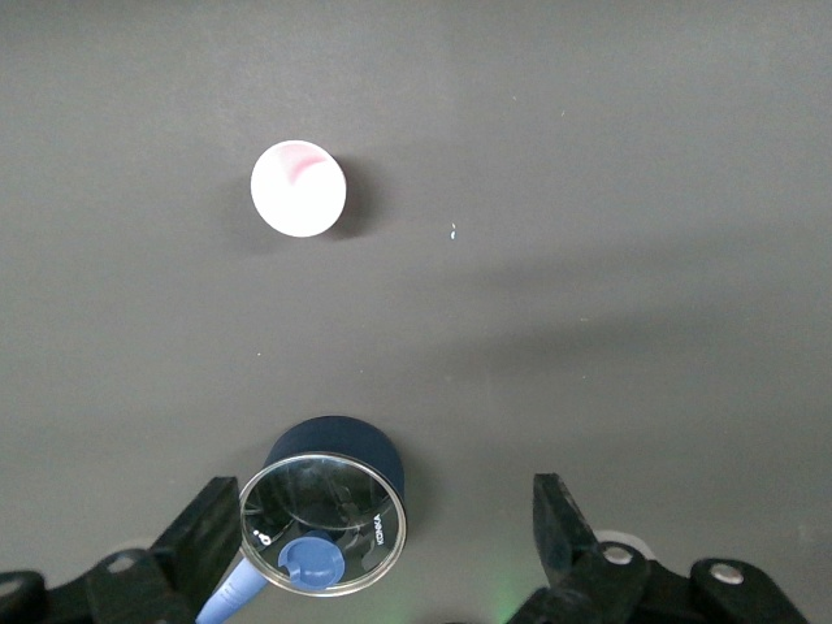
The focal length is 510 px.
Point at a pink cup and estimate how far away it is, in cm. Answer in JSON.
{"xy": [300, 189], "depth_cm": 46.3}
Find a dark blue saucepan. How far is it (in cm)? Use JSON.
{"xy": [339, 441], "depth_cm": 50.7}
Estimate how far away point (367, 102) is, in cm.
45.8
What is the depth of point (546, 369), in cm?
53.9
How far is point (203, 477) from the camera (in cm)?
57.5
